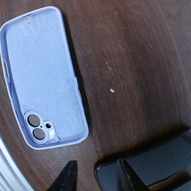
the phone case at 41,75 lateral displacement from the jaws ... left 5.9 cm
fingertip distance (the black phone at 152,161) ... 10.2 cm
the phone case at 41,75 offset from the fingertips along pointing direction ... 6.9 cm
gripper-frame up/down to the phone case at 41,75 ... up 5.1 cm
